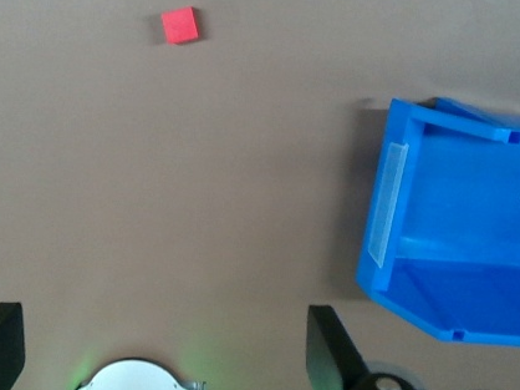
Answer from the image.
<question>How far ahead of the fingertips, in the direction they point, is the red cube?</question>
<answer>39.5 cm</answer>
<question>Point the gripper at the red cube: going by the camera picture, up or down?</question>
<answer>up</answer>
